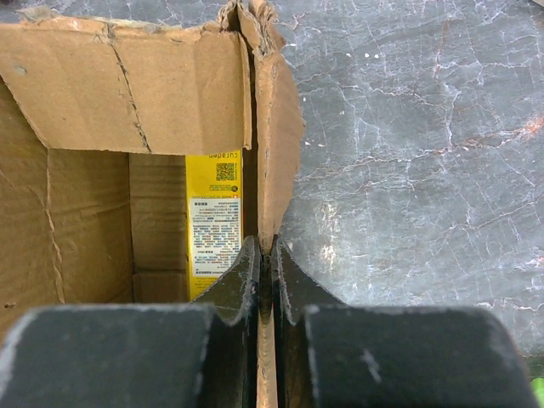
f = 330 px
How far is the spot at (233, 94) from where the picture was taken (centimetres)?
~14 cm
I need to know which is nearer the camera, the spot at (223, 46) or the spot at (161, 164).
The spot at (223, 46)
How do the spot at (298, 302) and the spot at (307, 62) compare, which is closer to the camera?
The spot at (298, 302)
